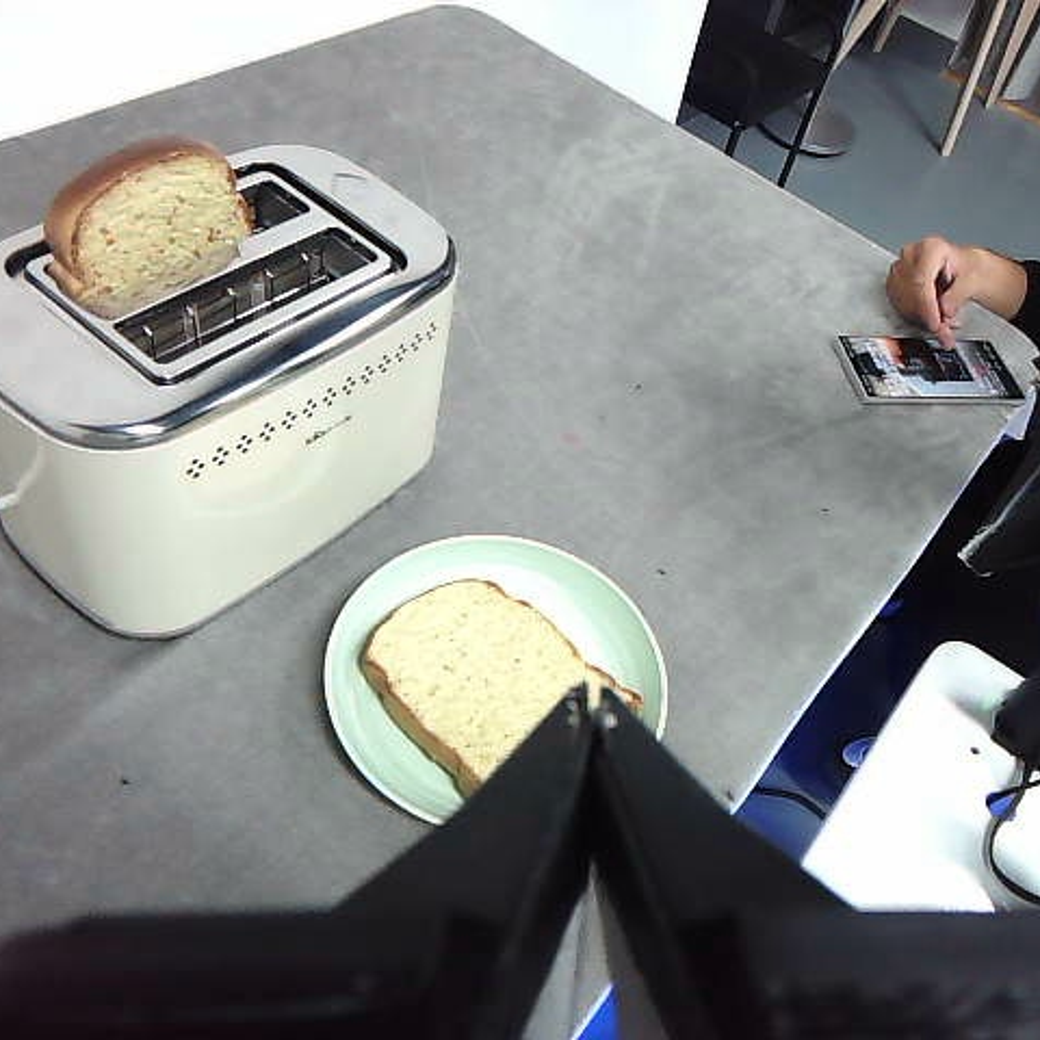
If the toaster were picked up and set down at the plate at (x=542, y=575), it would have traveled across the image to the right.
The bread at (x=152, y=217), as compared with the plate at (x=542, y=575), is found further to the left in the image.
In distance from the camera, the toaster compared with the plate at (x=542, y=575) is closer.
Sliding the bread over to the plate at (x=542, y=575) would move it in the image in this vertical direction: down.
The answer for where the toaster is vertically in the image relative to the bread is down.
